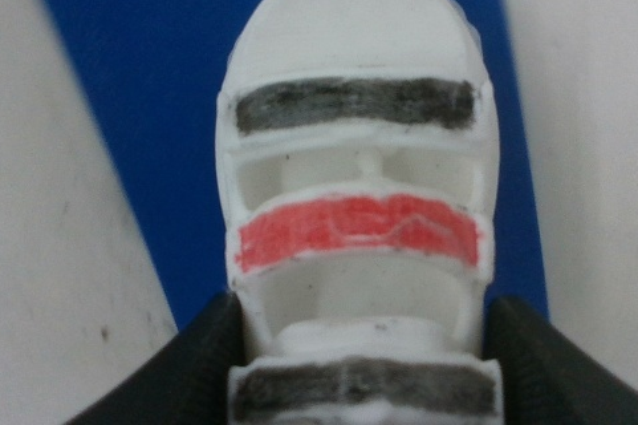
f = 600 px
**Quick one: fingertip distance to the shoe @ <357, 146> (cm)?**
5 cm

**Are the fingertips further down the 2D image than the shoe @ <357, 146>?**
yes

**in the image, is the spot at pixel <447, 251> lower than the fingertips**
no

